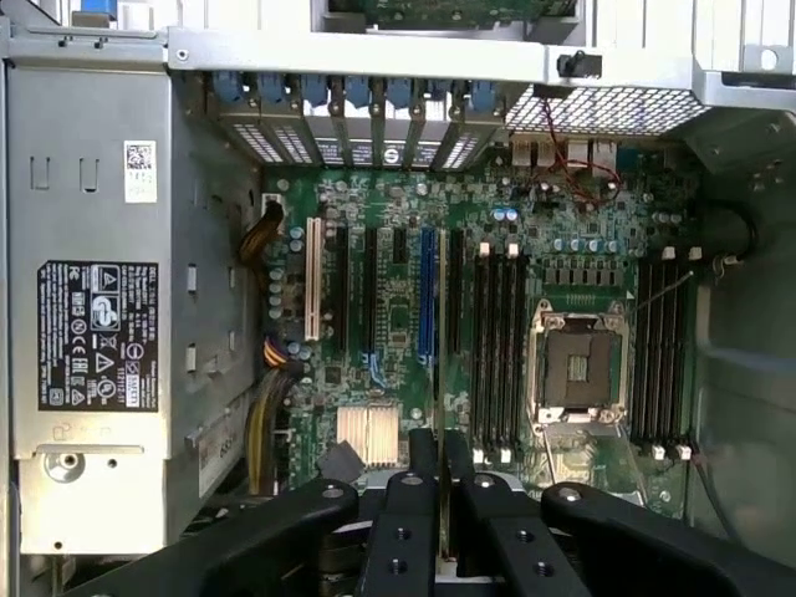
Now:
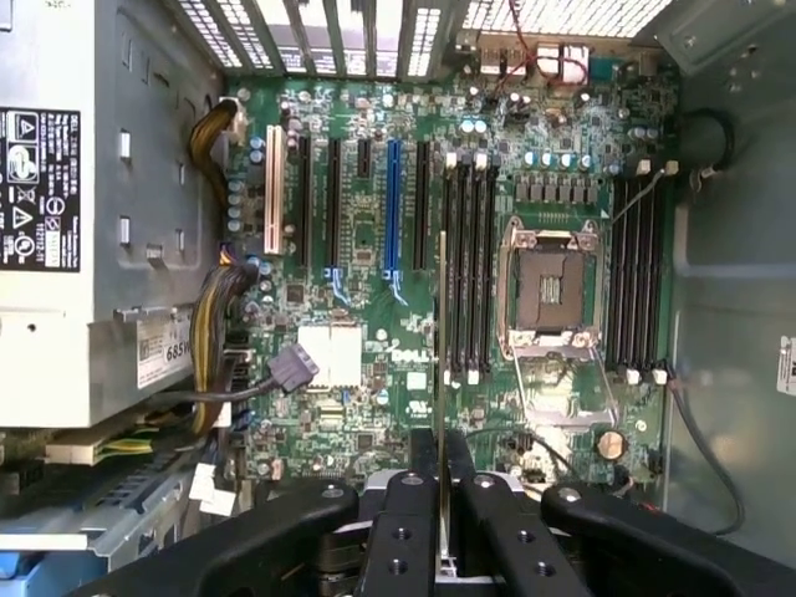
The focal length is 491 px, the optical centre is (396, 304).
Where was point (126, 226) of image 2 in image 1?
[193, 355]
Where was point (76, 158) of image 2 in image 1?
[154, 307]
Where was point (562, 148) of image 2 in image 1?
[589, 232]
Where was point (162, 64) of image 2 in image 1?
[217, 183]
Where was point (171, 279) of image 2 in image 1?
[224, 382]
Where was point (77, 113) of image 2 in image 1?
[155, 265]
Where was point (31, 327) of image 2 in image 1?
[112, 463]
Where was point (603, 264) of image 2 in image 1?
[629, 343]
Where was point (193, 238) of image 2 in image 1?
[239, 332]
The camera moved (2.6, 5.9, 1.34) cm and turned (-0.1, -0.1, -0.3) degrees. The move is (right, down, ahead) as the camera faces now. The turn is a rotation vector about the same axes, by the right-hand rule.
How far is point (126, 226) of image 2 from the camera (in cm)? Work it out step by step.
Same point in image 1: (193, 355)
Lens distortion: small
Without the rotation = (193, 355) rotated by (0.1, 0.1, 0.3) degrees = (194, 353)
Disparity in y = 353 - 226 = 127 px
Pixels from centre = 353 - 304 = 49 px
Depth = (focal length · move down - pixels from centre · move ahead) / disparity = (491 · 5.9 - 49 · 1.34) / 127 = (2896.9 - 65.66) / 127 = 2831.24 / 127 = 22.3 cm
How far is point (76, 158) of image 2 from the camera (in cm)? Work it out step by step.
Same point in image 1: (154, 307)
Lens distortion: small
Without the rotation = (154, 307) rotated by (0.1, 0.1, 0.3) degrees = (155, 305)
Disparity in y = 305 - 158 = 147 px
Pixels from centre = 305 - 304 = 1 px
Depth = (focal length · move down - pixels from centre · move ahead) / disparity = (491 · 5.9 - 1 · 1.34) / 147 = (2896.9 - 1.34) / 147 = 2895.56 / 147 = 19.7 cm
